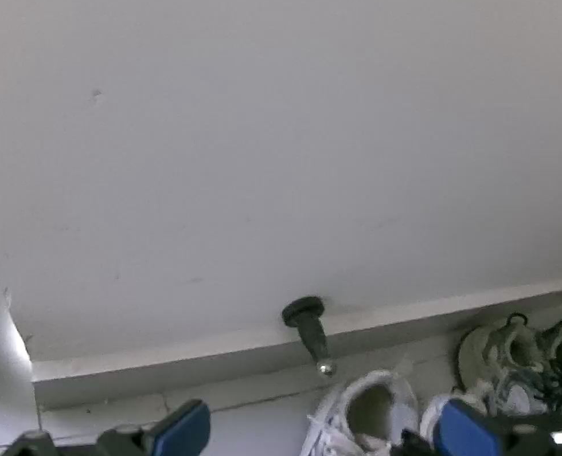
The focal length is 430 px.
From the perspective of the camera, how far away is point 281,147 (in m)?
0.244

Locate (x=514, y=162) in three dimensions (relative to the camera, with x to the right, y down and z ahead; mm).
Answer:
(195, -63, 319)

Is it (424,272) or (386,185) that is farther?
(424,272)

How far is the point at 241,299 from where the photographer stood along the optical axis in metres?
0.355

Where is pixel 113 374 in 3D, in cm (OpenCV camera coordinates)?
(-15.7, 12.7, 34.8)

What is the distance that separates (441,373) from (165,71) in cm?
52.2

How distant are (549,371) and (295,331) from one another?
34.8cm

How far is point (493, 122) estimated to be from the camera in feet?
0.895

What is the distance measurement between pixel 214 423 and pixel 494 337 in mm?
378

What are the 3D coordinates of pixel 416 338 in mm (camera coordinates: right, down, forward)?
(186, 150, 546)

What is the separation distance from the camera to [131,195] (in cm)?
23.3

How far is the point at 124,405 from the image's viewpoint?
0.395 meters

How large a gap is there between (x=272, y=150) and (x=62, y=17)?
14.0 cm

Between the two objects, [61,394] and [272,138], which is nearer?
[272,138]

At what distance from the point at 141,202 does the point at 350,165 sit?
0.133 m

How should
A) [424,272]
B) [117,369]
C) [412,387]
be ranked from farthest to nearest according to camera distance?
[412,387]
[424,272]
[117,369]

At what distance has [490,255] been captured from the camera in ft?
1.470

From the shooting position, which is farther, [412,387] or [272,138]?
[412,387]

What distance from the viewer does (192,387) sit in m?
0.431

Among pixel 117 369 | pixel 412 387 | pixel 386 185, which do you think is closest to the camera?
pixel 386 185

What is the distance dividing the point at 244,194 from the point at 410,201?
138mm

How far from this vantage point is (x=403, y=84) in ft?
0.756

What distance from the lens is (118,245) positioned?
0.259 meters
